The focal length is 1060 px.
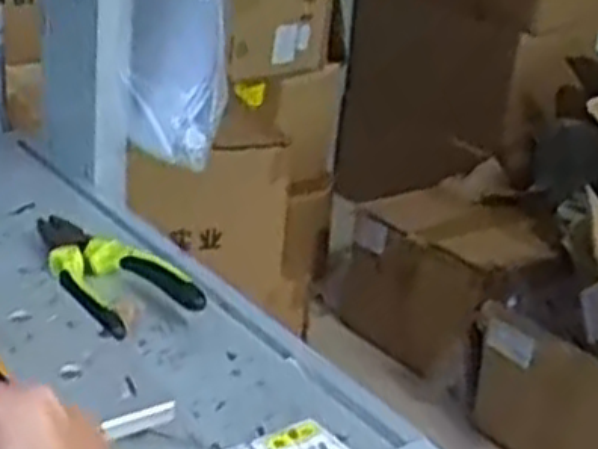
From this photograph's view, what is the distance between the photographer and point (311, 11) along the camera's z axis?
2169 millimetres

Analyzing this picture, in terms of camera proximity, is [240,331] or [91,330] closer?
[91,330]

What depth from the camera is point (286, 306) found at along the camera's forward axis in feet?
6.250

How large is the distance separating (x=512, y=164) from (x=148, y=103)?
2.222 m

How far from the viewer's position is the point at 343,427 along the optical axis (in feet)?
1.813

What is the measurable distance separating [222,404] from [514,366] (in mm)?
1487

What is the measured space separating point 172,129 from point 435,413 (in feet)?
5.153

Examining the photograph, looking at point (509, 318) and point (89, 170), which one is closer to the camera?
point (89, 170)

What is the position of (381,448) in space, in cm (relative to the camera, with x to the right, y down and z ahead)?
(4.2, 11.4, 54.5)

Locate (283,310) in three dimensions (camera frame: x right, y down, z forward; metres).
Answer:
(-0.029, 0.154, 1.906)

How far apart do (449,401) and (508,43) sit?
0.896 metres

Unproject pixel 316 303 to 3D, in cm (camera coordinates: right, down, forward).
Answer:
(4.2, 19.0, 256.7)

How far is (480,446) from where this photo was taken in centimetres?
216.6

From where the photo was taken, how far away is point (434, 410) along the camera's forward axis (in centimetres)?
223.7

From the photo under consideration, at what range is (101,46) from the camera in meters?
0.782

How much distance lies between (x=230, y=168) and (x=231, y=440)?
1265mm

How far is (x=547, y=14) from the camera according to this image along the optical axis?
274.5 cm

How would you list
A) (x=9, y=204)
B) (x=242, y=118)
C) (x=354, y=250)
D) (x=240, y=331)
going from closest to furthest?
(x=240, y=331) < (x=9, y=204) < (x=242, y=118) < (x=354, y=250)

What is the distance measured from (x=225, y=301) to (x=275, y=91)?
157.1 cm

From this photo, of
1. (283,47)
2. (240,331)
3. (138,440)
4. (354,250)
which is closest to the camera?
(138,440)

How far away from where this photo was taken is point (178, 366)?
1.938 feet

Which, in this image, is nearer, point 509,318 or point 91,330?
point 91,330

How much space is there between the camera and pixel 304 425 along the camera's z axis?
548 millimetres
